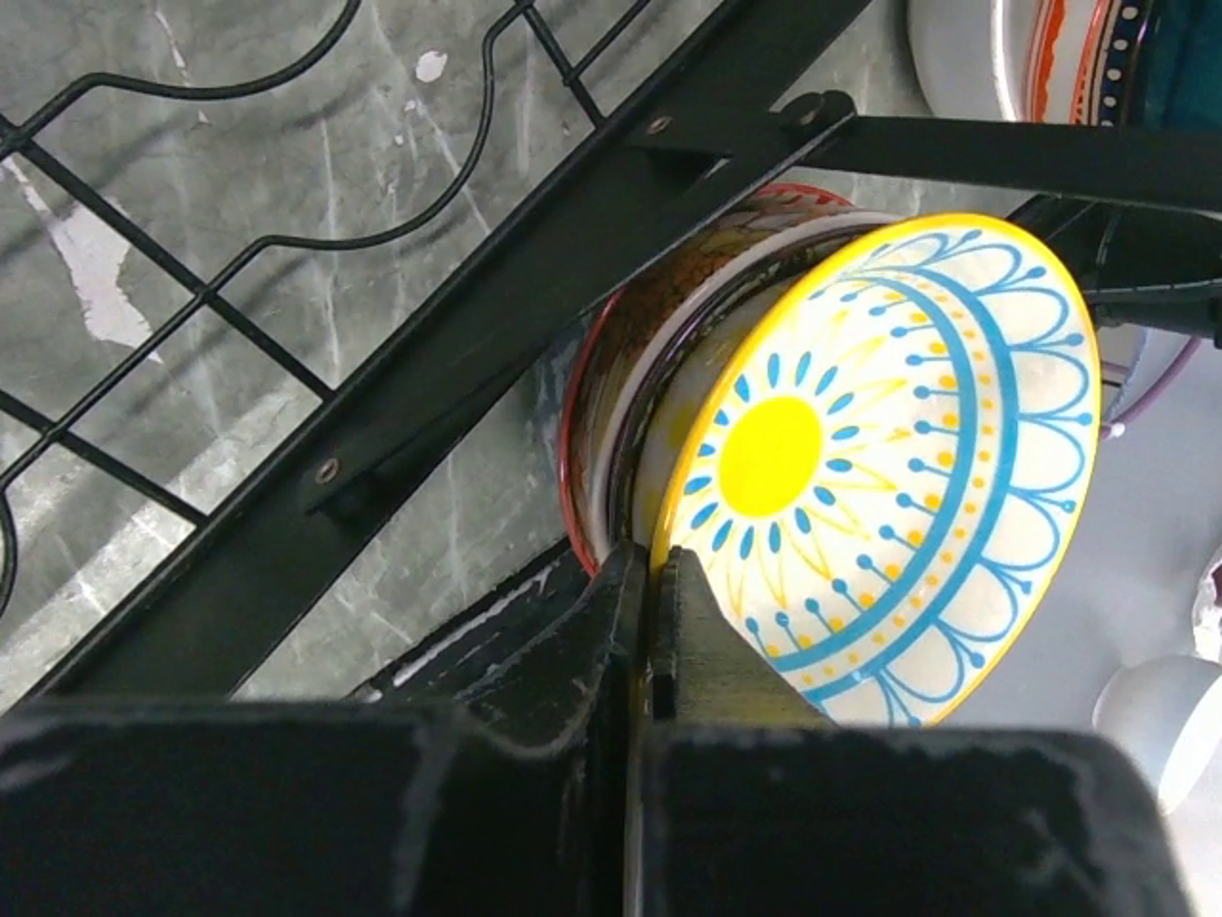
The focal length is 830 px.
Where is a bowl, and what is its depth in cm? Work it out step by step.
Pixel: (1165, 702)
Opposite edges: (1111, 678), (1213, 752)
Size in pixels = √((1213 − 1111)² + (752 − 678)²) = 126 px
True size ≈ 9.6 cm
Distance from the camera = focal length × true size / size in pixels = 830 × 9.6 / 126 = 63.2 cm
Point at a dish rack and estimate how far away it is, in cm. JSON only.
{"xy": [682, 151], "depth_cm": 16.2}
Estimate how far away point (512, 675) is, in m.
0.088
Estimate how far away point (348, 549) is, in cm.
14.4
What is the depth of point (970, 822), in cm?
3.1
